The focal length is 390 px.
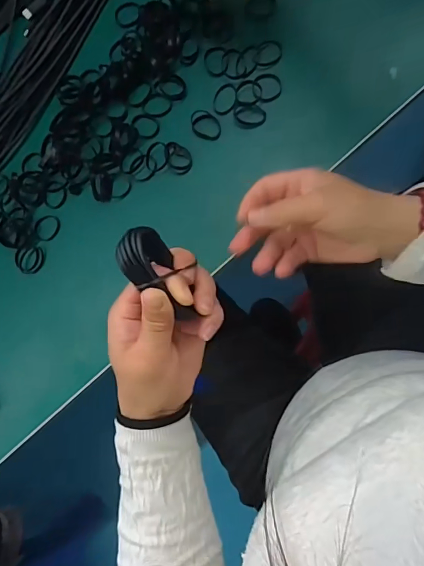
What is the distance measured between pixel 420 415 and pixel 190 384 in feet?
0.51

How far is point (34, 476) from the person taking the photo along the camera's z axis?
3.045 ft

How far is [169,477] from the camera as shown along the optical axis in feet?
0.96

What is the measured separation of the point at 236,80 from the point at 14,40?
0.24m

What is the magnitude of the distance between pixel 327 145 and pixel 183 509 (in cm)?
32.9

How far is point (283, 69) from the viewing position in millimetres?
369

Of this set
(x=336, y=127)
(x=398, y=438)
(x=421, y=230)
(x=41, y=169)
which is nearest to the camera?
(x=398, y=438)

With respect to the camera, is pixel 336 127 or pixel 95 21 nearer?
pixel 336 127

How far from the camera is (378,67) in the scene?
35.3 centimetres

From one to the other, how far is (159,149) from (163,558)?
347 mm

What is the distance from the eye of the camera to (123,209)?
390 mm

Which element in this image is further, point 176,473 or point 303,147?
point 303,147

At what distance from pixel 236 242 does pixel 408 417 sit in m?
0.18

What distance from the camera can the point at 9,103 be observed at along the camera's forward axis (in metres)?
0.40

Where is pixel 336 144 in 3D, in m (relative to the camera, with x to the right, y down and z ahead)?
(0.112, -0.124, 0.354)

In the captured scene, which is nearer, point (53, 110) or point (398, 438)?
point (398, 438)

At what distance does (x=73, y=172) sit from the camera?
0.39 m

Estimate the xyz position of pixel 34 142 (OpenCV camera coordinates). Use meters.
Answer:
(-0.181, -0.144, 0.400)

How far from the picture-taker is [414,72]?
34.4 cm

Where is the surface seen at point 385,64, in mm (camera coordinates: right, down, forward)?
(154, -194, 352)

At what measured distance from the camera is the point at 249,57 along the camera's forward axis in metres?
0.37

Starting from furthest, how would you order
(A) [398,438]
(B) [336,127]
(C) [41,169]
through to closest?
(C) [41,169] → (B) [336,127] → (A) [398,438]

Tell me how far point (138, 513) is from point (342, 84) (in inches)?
15.87
